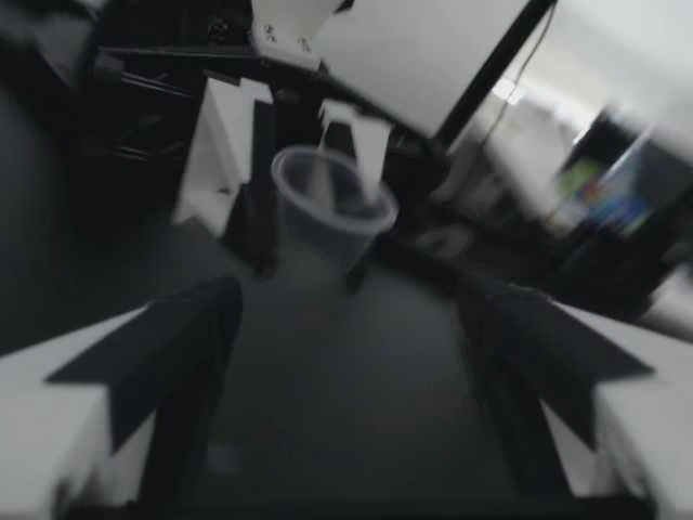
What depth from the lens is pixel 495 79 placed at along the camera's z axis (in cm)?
76.7

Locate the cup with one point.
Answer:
(330, 211)

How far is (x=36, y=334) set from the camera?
0.35 metres
